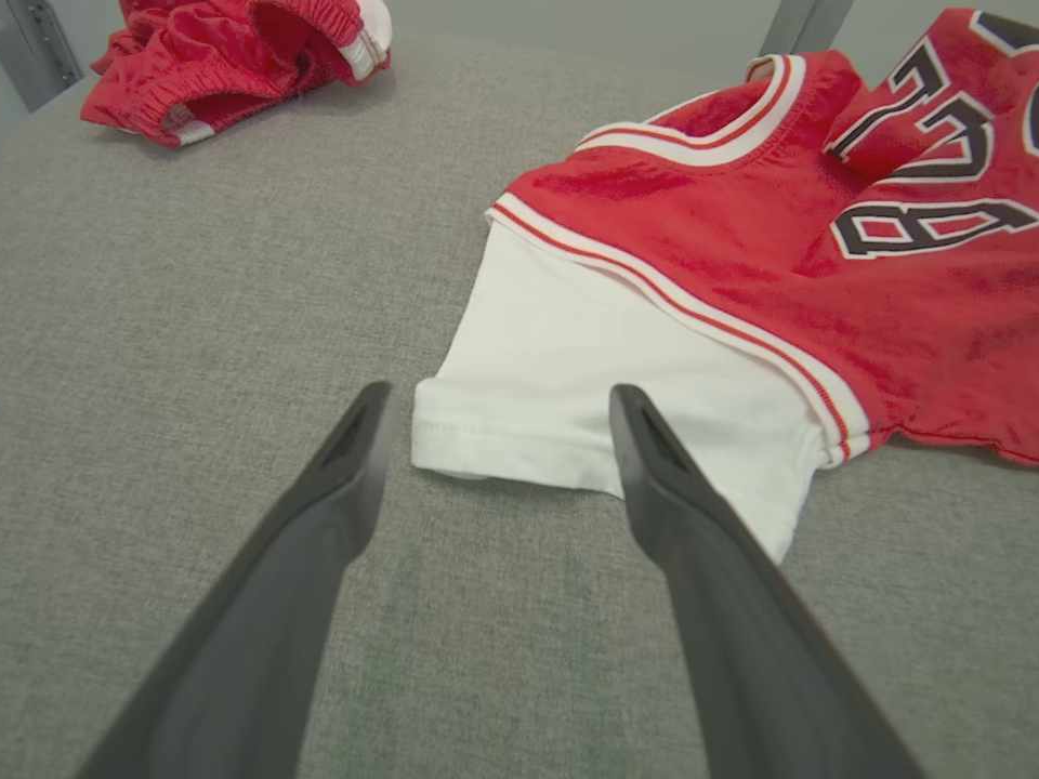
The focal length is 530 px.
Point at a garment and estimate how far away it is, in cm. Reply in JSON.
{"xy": [206, 61], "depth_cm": 25.4}
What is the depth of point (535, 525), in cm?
15.9
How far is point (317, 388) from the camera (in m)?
0.179
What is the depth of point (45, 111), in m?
0.286
